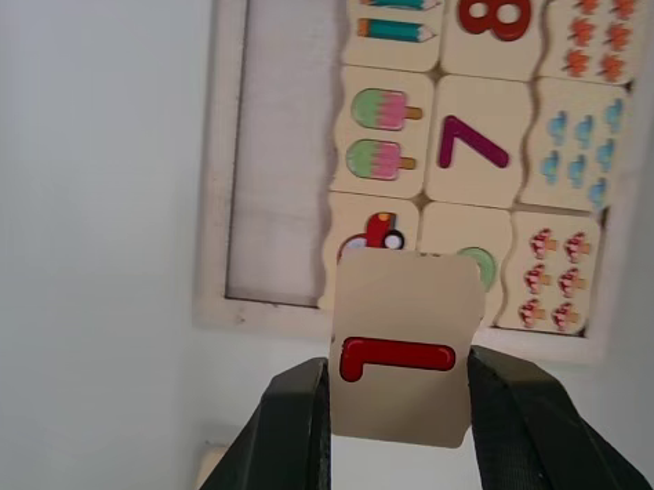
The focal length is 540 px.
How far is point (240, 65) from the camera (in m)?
0.15
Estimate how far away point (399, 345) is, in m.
0.10
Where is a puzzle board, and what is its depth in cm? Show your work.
Position in the image: (498, 135)
Edges: (208, 140), (638, 174)
Apparent size = √((638 − 208)² + (174 − 140)²) = 431 px
Real size ≈ 12.9 cm
Depth = focal length × real size / apparent size = 540 × 12.9 / 431 = 16.2 cm
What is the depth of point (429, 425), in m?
0.10
